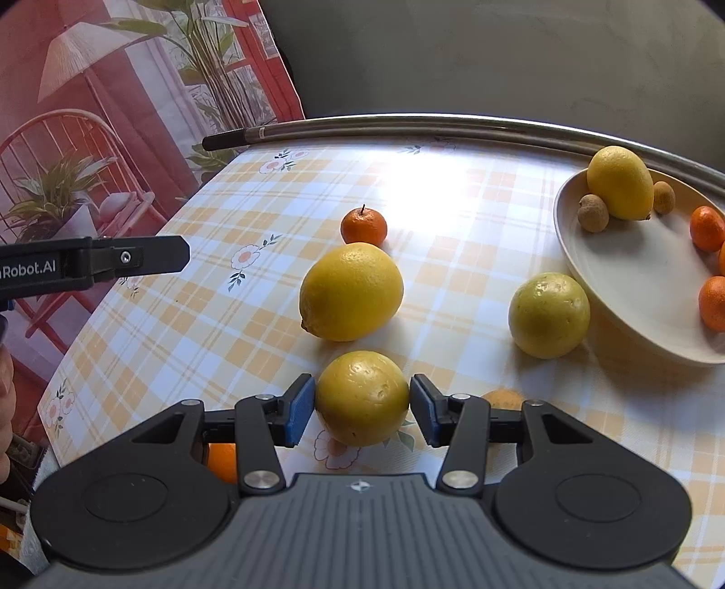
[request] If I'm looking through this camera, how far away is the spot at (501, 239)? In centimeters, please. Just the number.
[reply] 23
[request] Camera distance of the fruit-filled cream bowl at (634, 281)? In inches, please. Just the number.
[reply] 7
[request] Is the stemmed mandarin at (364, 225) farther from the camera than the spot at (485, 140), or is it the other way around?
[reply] spot at (485, 140)
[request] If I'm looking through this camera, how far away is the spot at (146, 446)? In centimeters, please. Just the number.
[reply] 6
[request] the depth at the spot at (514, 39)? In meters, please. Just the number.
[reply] 0.84
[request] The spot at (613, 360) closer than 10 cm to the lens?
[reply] No
